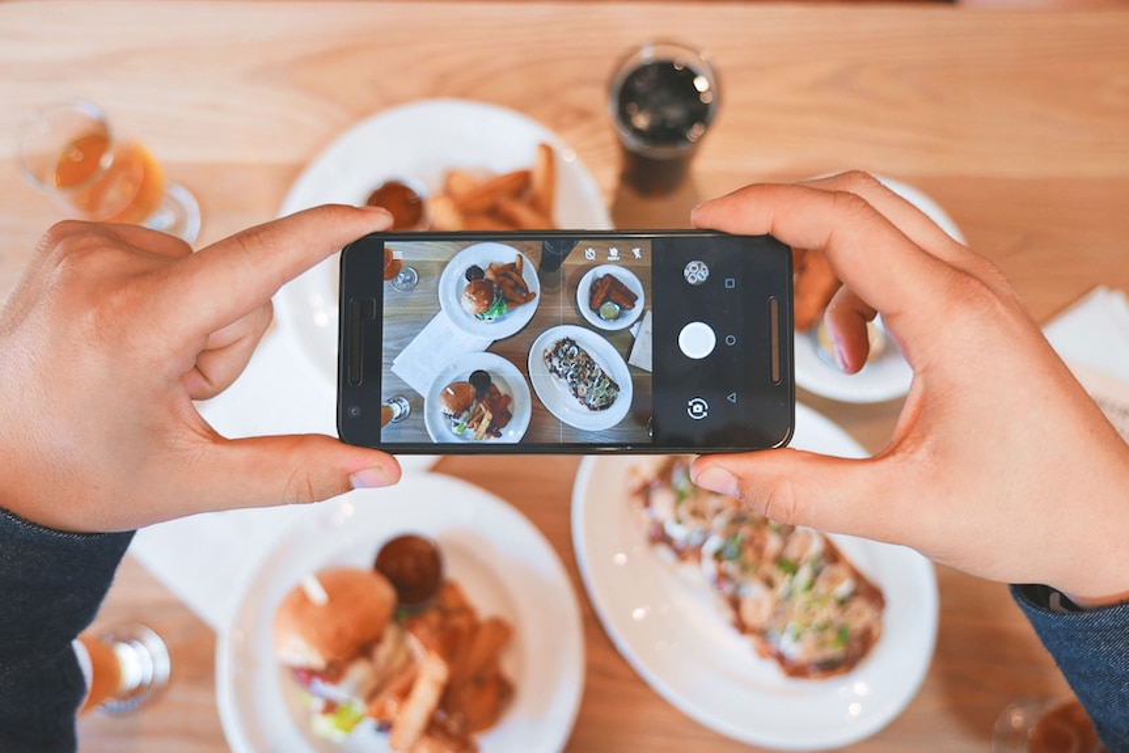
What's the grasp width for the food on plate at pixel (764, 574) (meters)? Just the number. 0.085
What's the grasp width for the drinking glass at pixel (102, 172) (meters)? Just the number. 0.066
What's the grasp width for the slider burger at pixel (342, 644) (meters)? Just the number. 0.093
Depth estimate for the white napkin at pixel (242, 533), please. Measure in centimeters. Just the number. 82.3
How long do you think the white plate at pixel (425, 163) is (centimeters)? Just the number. 23.8
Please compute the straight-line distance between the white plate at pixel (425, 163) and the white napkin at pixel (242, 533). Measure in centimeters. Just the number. 31.1
